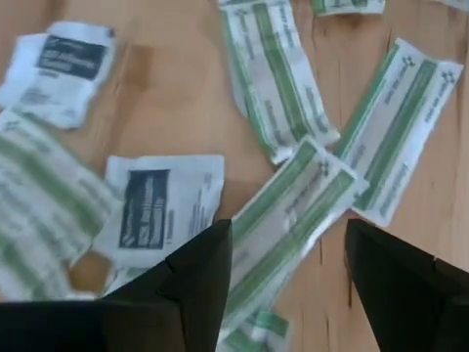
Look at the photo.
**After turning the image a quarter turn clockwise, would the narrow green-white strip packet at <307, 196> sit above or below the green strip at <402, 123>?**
Above.

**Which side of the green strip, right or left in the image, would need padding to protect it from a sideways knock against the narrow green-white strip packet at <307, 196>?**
Left.

